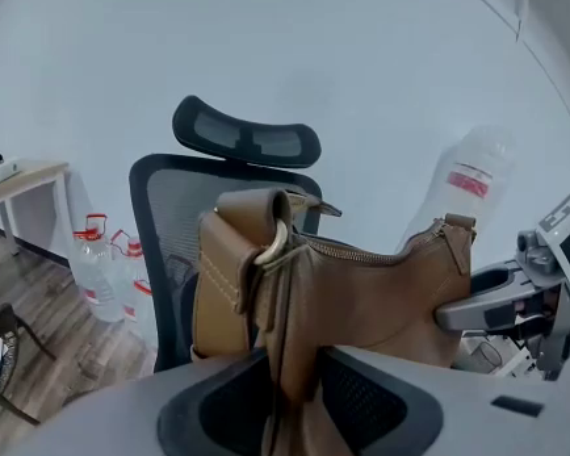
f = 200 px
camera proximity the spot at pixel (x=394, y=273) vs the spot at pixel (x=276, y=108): The spot at pixel (x=394, y=273).
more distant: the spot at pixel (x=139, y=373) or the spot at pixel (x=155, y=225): The spot at pixel (x=139, y=373).
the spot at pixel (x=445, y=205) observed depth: 68.6 cm.
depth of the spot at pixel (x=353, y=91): 65.0 cm.
